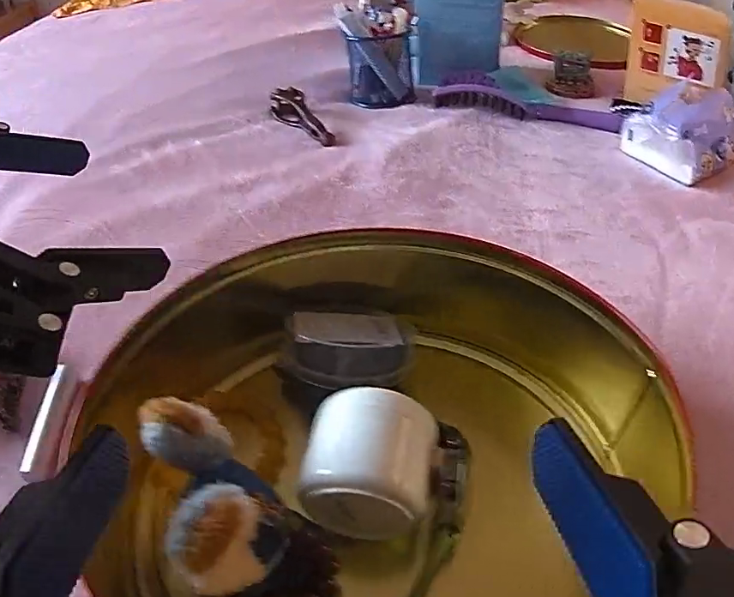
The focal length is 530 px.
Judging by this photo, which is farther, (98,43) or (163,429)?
(98,43)

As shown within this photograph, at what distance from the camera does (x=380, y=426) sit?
0.223 m

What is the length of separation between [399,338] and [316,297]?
0.059 m

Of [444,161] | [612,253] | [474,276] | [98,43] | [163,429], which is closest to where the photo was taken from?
[163,429]

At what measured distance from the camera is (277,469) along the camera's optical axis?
0.271 m

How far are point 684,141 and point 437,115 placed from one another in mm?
283

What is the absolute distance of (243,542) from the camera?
0.528 ft

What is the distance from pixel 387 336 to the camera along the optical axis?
0.298 m

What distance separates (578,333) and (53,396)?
31.0 centimetres

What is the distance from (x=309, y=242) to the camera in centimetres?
29.8

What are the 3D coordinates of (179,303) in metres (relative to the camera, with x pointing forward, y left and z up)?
(0.263, 0.098, -0.003)

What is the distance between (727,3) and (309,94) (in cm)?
180.5

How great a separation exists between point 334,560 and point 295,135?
1.507ft

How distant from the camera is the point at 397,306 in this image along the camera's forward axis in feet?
1.073

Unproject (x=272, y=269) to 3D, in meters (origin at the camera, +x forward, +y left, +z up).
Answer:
(0.298, 0.054, 0.016)

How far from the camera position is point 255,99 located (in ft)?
2.047

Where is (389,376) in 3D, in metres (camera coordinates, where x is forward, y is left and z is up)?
(0.284, -0.013, -0.042)

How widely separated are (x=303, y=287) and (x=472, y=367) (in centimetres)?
11.5

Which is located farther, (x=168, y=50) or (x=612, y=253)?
(x=168, y=50)

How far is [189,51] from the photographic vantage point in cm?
77.1

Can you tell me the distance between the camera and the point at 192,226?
421 mm

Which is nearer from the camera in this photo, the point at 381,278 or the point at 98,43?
the point at 381,278

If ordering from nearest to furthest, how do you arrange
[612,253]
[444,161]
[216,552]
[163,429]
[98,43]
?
[216,552], [163,429], [612,253], [444,161], [98,43]
